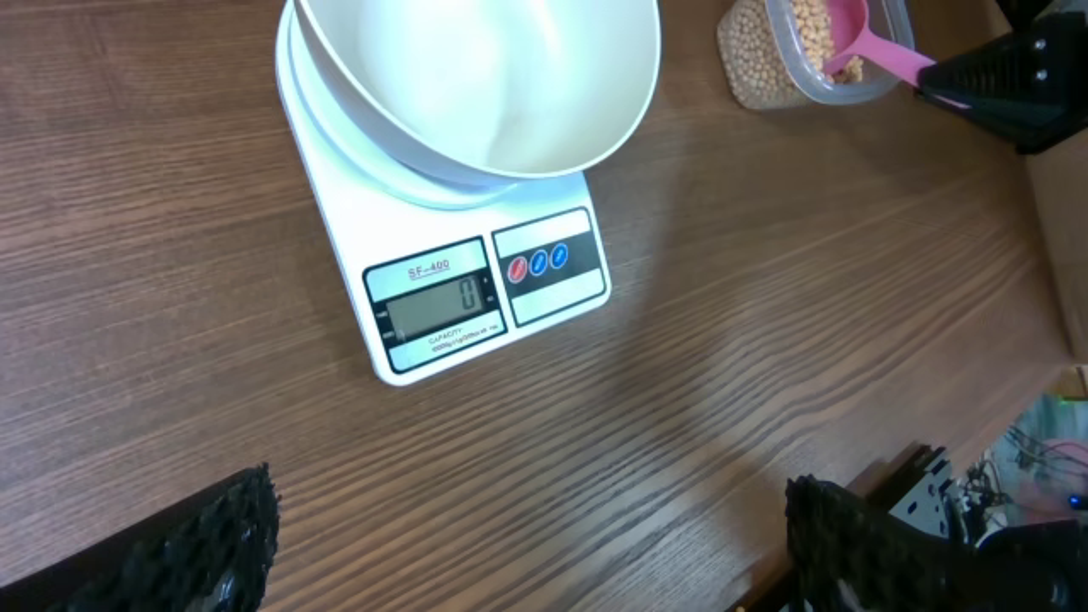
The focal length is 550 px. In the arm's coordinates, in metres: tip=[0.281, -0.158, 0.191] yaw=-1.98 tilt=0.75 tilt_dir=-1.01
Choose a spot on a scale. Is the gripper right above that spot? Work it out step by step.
Scale: pixel (473, 266)
Where the gripper would land: (352, 423)
Error right in the picture ≈ 0.054 m
Error up in the picture ≈ 0.082 m
Picture right, in the arm's axes = (cos(yaw), sin(yaw)) = (cos(-1.98), sin(-1.98)) = (-0.398, -0.917)
Picture up, in the arm's axes = (-sin(yaw), cos(yaw)) = (0.917, -0.398)
Move = error right · picture right + error up · picture up = 0.054 · (-0.398, -0.917) + 0.082 · (0.917, -0.398) = (0.054, -0.082) m
Target = tip + move = (0.281, -0.158) + (0.054, -0.082) = (0.335, -0.240) m
Distance to move = √(0.054² + (-0.082)²) = 0.098 m
Lined up (within 0.02 m)? 0.098 ≥ 0.02, so no
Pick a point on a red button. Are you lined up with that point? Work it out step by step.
Red button: pixel (519, 266)
Where the gripper would land: (352, 423)
Error right in the picture ≈ 0.081 m
Error up in the picture ≈ 0.085 m
Picture right, in the arm's axes = (cos(yaw), sin(yaw)) = (cos(-1.98), sin(-1.98)) = (-0.398, -0.917)
Picture up, in the arm's axes = (-sin(yaw), cos(yaw)) = (0.917, -0.398)
Move = error right · picture right + error up · picture up = 0.081 · (-0.398, -0.917) + 0.085 · (0.917, -0.398) = (0.046, -0.108) m
Target = tip + move = (0.281, -0.158) + (0.046, -0.108) = (0.327, -0.266) m
Distance to move = √(0.046² + (-0.108)²) = 0.117 m
Lined up (within 0.02 m)? 0.117 ≥ 0.02, so no
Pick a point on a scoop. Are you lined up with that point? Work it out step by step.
Scoop: pixel (855, 39)
Where the gripper would land: (352, 423)
Error right in the picture ≈ 0.312 m
Error up in the picture ≈ 0.263 m
Picture right, in the arm's axes = (cos(yaw), sin(yaw)) = (cos(-1.98), sin(-1.98)) = (-0.398, -0.917)
Picture up, in the arm's axes = (-sin(yaw), cos(yaw)) = (0.917, -0.398)
Move = error right · picture right + error up · picture up = 0.312 · (-0.398, -0.917) + 0.263 · (0.917, -0.398) = (0.117, -0.391) m
Target = tip + move = (0.281, -0.158) + (0.117, -0.391) = (0.398, -0.549) m
Distance to move = √(0.117² + (-0.391)²) = 0.408 m
Lined up (within 0.02 m)? 0.408 ≥ 0.02, so no
